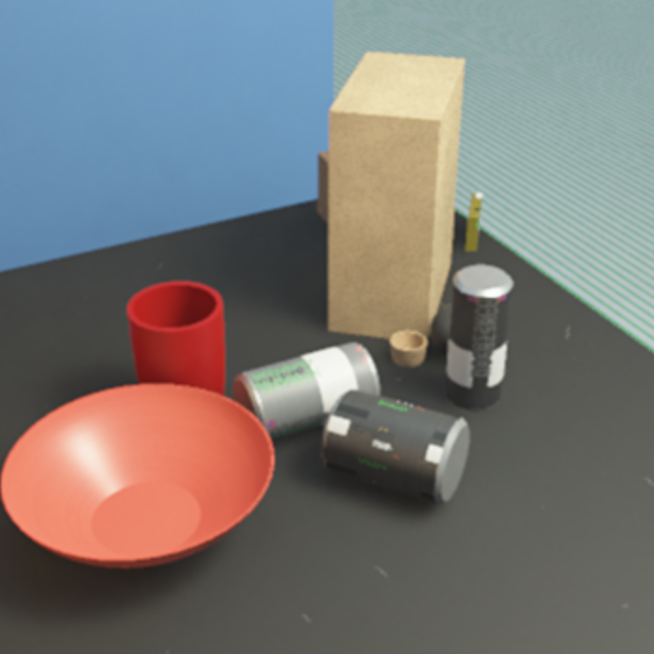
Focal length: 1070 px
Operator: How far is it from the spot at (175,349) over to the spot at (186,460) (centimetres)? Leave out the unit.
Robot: 9.7
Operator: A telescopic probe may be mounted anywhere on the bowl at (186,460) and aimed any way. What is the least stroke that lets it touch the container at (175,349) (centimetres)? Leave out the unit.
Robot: 0.8
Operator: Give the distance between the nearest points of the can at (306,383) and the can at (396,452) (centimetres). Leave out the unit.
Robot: 1.2
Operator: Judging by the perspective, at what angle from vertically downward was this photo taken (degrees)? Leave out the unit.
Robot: 57
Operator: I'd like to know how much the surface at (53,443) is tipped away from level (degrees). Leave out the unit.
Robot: 49
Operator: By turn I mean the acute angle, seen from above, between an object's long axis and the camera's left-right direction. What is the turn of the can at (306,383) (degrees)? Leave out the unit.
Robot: 26
